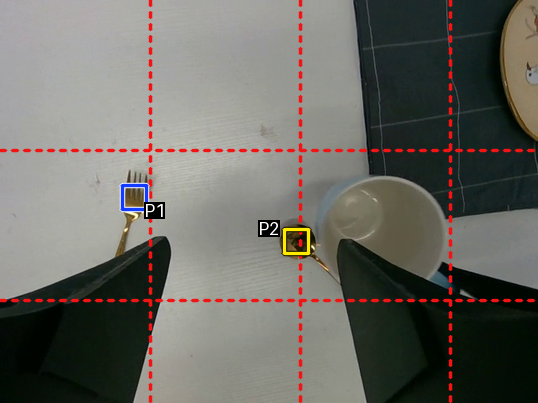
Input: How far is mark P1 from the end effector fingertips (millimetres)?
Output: 249 mm.
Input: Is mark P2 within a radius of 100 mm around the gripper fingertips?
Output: No.
